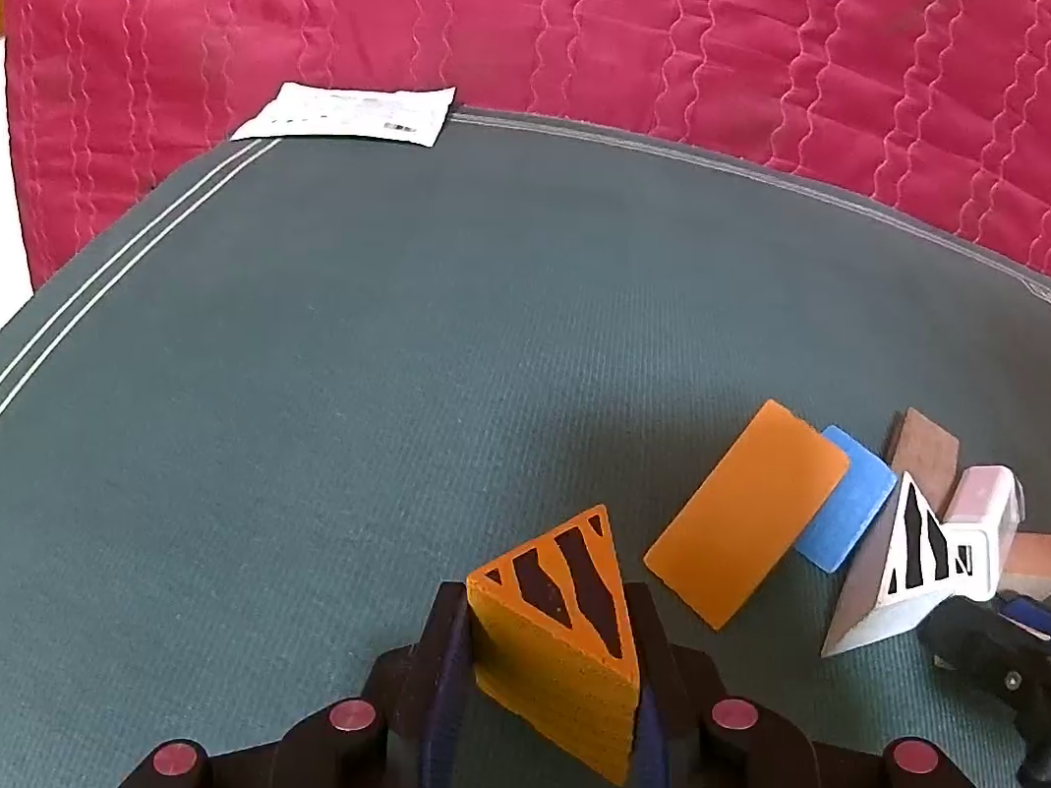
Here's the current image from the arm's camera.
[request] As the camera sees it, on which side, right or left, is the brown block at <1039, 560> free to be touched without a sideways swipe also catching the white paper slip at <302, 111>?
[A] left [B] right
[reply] B
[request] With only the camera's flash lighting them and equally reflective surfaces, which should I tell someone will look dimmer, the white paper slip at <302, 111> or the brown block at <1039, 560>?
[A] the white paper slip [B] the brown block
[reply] A
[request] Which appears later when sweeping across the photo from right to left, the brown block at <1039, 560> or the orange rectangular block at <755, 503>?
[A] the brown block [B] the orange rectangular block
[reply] B
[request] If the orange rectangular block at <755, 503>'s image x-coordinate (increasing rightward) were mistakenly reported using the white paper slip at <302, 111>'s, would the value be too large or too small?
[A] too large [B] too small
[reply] B
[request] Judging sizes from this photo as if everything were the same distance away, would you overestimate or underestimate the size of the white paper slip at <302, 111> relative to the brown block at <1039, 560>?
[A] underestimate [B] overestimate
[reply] A
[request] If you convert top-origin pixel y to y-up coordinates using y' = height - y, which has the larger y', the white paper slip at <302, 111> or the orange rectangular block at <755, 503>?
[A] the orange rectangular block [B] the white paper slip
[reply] B
